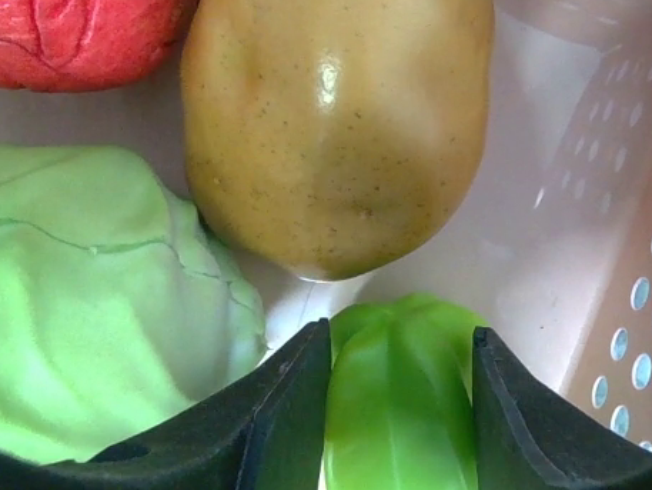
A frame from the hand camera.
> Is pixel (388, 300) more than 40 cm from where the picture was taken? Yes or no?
no
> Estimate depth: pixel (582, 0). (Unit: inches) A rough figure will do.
6 in from the camera.
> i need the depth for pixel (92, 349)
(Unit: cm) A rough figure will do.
Its depth is about 11 cm.
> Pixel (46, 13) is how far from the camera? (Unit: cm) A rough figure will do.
It's roughly 12 cm from the lens.
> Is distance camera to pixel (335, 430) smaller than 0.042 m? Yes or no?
no
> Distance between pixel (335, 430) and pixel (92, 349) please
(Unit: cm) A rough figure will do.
Around 5 cm, point to point.
